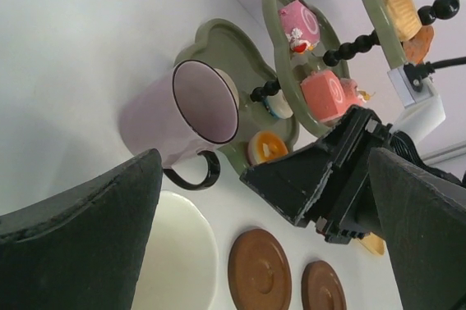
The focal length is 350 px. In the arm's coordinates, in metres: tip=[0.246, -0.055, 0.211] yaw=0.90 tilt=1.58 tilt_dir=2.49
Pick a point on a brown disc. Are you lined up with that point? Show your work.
Brown disc: pixel (258, 264)
Going straight down, the gripper lands at: (30, 258)
Offset right in the image ≈ 0.243 m
Offset up in the image ≈ 0.055 m
Image right, in the arm's axes = (cos(yaw), sin(yaw)) = (cos(0.90), sin(0.90)) = (0.622, 0.783)
Image up, in the arm's axes = (-sin(yaw), cos(yaw)) = (-0.783, 0.622)
Move = offset right × image right + offset up × image up = 0.243 × (0.622, 0.783) + 0.055 × (-0.783, 0.622) = (0.108, 0.224) m
Goal = tip + move = (0.246, -0.055) + (0.108, 0.224) = (0.354, 0.169) m
Distance to move = √(0.108² + 0.224²) = 0.249 m
Lined up (within 0.02 m)? 0.249 ≥ 0.02, so no
